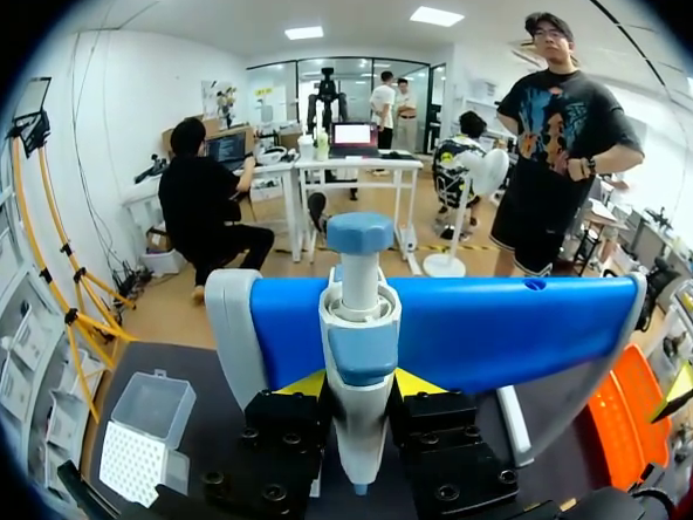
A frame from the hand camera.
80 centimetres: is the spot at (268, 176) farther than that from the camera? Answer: Yes.
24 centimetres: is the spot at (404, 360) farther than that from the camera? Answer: No.
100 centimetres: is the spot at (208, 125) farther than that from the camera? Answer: Yes.
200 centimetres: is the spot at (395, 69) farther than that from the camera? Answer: Yes.
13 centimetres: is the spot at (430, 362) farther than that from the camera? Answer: No.
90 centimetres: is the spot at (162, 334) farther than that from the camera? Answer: Yes.
